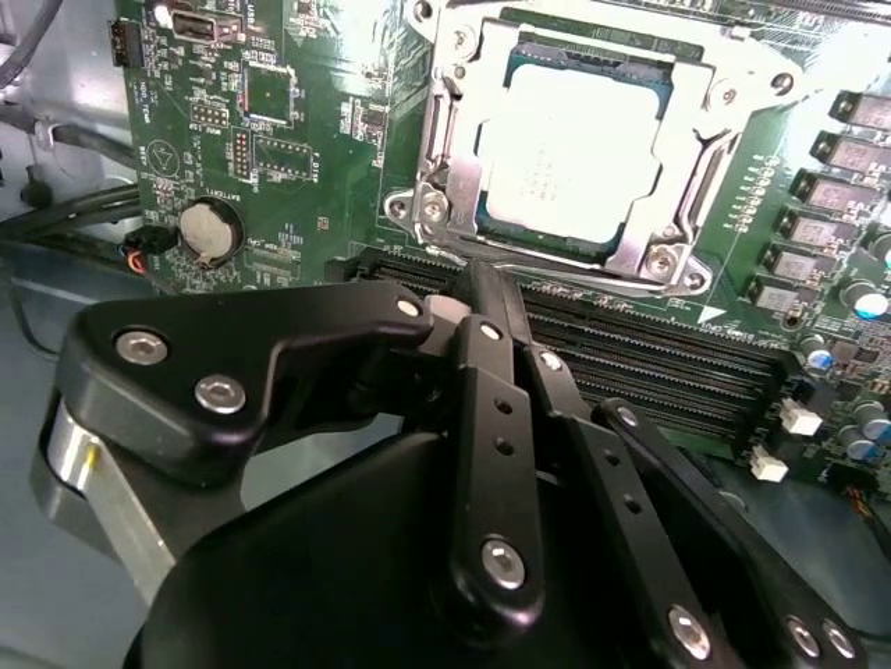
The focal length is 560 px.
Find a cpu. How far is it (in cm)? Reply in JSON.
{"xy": [570, 144], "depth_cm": 14.9}
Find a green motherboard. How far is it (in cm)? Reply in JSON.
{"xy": [300, 133], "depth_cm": 17.2}
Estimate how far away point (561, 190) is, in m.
0.15
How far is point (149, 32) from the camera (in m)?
0.17
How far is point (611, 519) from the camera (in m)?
0.08
